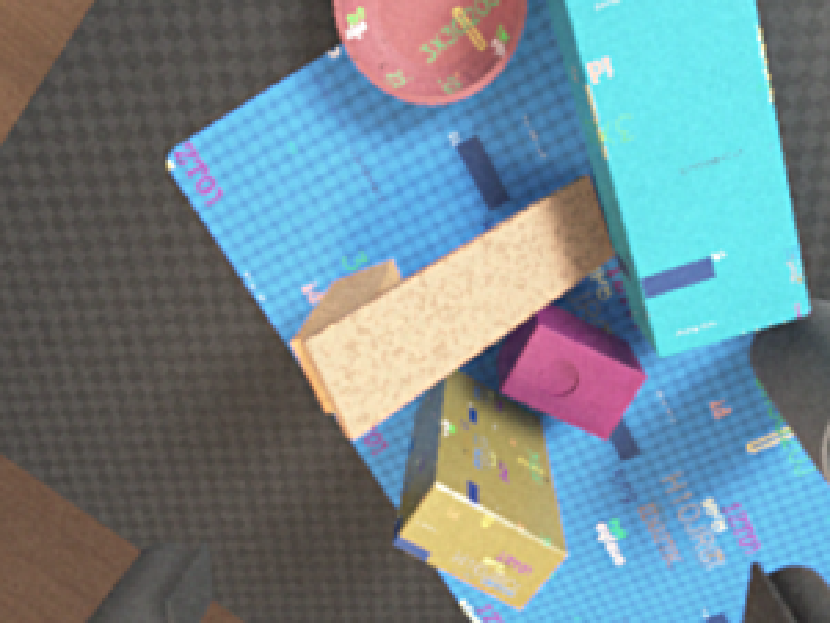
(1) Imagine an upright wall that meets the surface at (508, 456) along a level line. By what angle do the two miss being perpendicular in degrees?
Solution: Around 90 degrees
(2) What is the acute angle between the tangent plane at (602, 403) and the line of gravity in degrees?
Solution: Around 90 degrees
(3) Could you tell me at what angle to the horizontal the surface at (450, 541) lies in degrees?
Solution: Around 0 degrees
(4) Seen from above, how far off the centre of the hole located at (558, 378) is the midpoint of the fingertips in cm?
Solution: Around 10 centimetres
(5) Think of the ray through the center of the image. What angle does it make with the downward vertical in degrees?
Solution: Around 19 degrees
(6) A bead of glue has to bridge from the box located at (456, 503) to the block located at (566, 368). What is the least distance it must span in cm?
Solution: Around 2 centimetres
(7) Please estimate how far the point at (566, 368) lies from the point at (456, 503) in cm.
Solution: Around 12 centimetres
